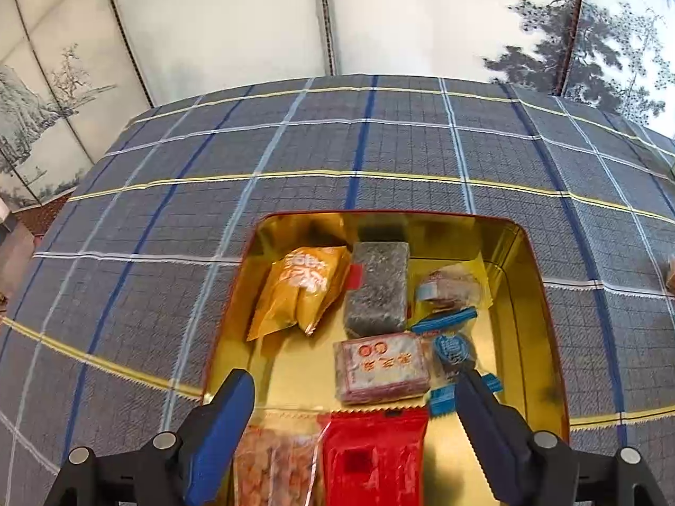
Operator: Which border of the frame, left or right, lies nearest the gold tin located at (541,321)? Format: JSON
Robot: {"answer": "right"}
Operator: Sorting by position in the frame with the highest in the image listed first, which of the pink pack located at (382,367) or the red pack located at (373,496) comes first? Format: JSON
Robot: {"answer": "the pink pack"}
